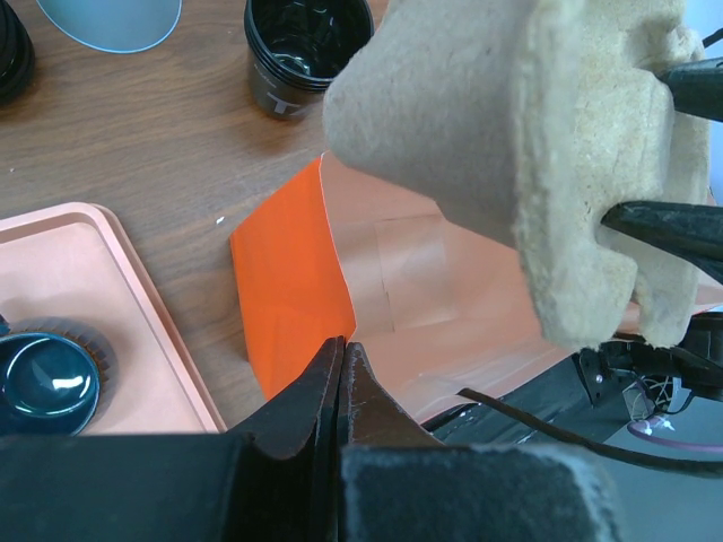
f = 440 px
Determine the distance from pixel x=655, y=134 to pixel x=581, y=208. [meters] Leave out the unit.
0.025
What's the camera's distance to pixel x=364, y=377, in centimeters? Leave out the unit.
10.6
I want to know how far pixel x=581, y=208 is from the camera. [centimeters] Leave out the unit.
11.0
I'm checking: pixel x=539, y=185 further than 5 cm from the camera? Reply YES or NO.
YES
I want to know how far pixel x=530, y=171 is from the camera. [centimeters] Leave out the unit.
8.5
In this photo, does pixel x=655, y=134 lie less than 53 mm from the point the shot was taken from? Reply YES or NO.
NO
